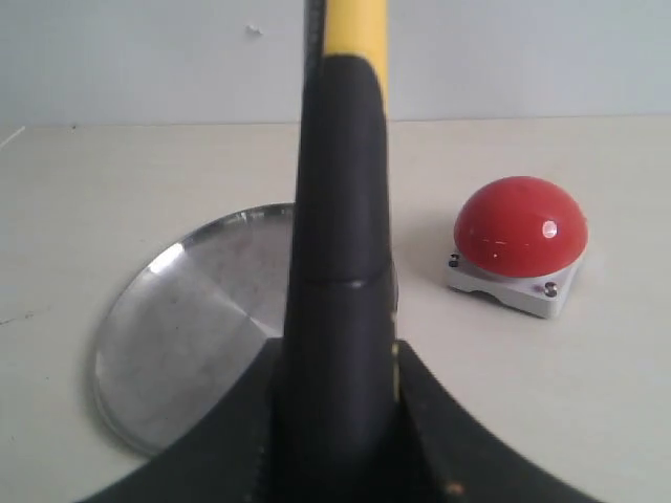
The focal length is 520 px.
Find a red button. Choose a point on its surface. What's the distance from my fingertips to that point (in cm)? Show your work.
Where the fingertips would meet: pixel (340, 376), depth ≈ 12.0 cm
Red button: pixel (520, 227), depth ≈ 35.0 cm
Ahead = object depth − fingertip depth = 35.0 − 12.0 = 23.0 cm
Right of the fingertips ≈ 12.5 cm
Down from the fingertips ≈ -3.6 cm
Total distance = √(ahead² + right² + down²) = √(23.0² + 12.5² + (-3.6)²) = 26.4 cm
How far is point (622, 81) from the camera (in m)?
0.49
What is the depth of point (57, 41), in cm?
72.7
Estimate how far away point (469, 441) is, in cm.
7.2
